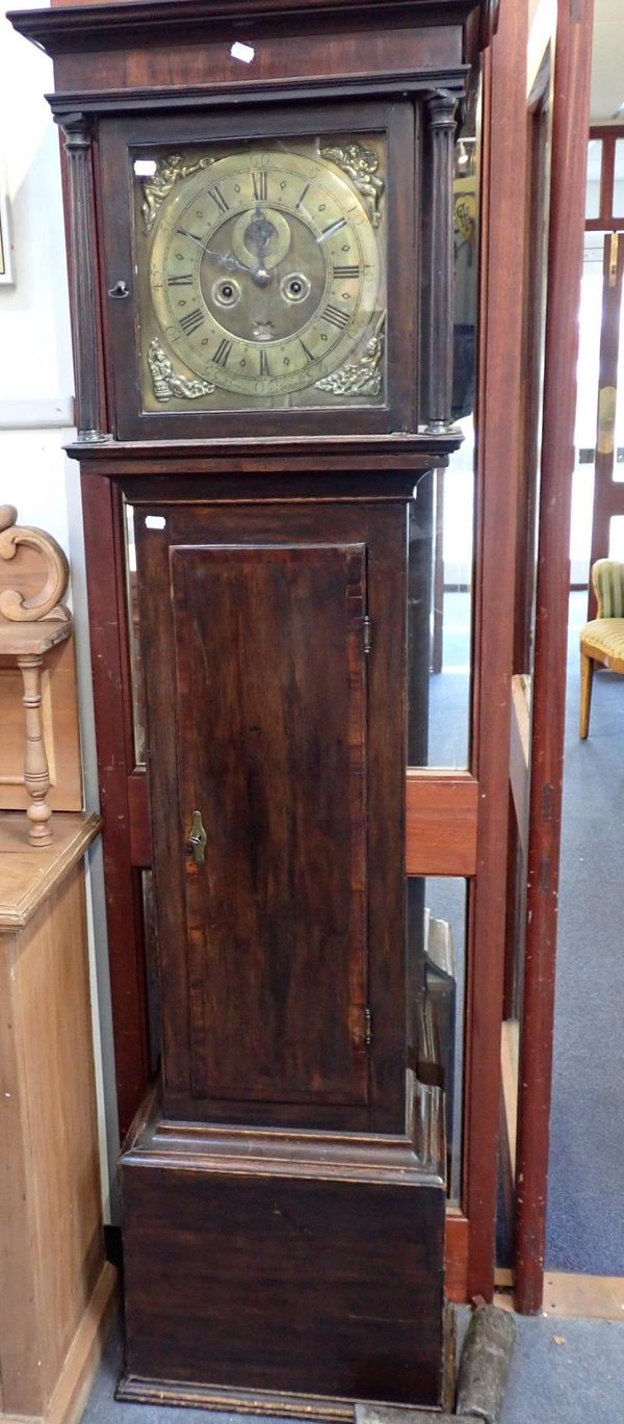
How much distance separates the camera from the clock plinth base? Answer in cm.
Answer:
235 cm
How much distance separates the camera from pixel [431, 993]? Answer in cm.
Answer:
257 cm
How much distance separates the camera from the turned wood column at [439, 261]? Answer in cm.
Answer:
206 cm
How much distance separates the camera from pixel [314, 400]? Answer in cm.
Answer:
210 cm
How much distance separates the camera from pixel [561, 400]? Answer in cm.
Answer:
229 cm
